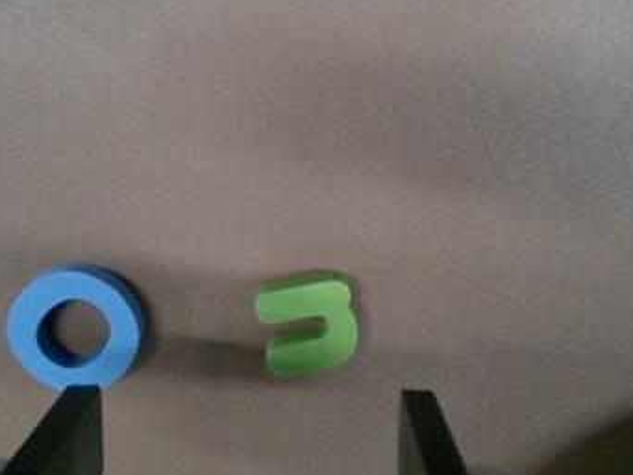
- the spot at (482, 326) z distance from camera (cm): 19.4
- the green letter at pixel (308, 328) distance from the spot at (482, 326) (cm): 4.6
- range the spot at (415, 206) to the spot at (622, 60) (cm): 6.3
